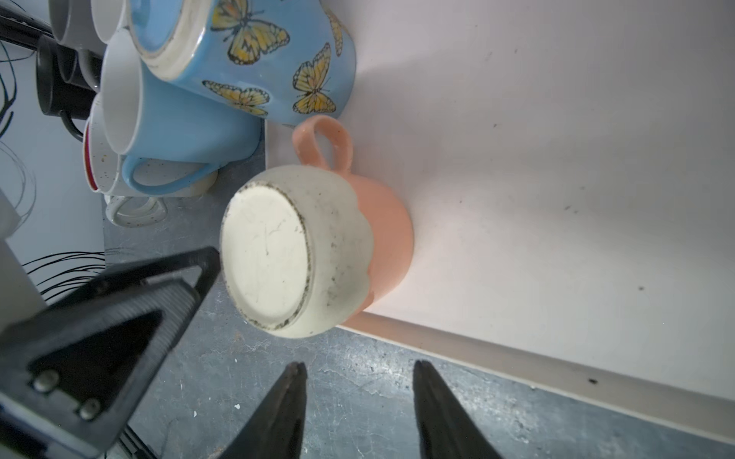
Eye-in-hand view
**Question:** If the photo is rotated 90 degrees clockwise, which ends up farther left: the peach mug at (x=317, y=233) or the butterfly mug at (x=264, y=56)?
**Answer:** the peach mug

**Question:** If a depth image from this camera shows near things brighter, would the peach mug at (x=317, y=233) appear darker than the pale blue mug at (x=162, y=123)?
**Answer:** no

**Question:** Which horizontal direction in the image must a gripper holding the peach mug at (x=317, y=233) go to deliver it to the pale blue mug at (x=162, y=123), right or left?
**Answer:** left

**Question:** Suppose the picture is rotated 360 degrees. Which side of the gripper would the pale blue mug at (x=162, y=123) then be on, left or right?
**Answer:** left

